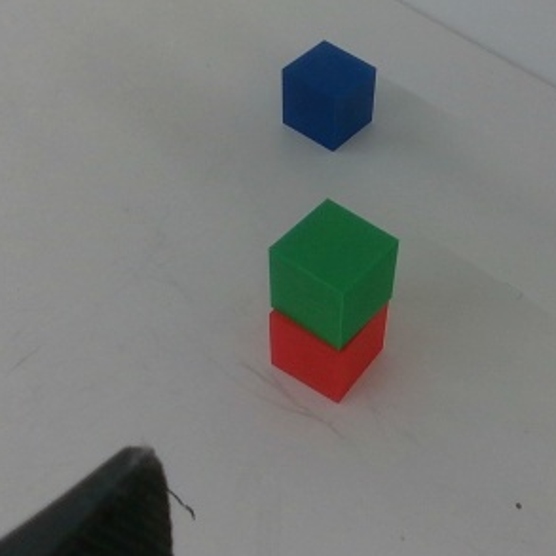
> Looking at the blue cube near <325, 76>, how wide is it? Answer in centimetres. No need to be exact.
8
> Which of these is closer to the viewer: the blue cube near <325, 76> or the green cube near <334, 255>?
green cube
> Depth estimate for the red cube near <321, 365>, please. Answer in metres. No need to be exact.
0.50
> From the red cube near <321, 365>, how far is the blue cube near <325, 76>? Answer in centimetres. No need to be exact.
24
